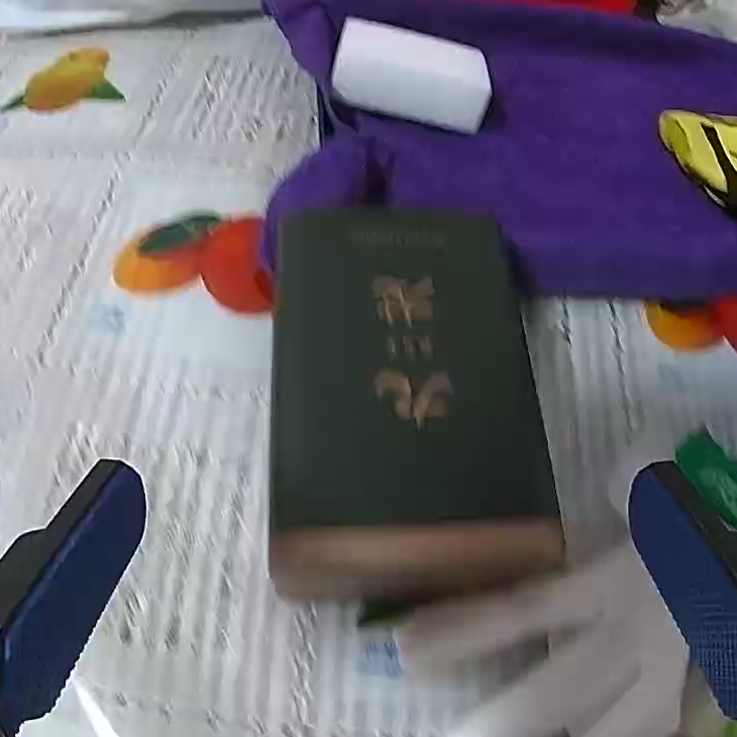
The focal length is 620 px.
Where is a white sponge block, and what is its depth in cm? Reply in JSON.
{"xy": [412, 81], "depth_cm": 30.4}
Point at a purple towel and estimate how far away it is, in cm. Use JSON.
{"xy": [583, 160], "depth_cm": 32.9}
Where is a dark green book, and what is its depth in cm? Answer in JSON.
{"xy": [403, 370], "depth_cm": 17.6}
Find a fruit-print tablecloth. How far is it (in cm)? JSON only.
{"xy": [13, 300], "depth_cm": 24.3}
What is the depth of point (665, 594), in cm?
8.9
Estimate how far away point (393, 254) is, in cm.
20.0
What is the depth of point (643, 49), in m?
0.391
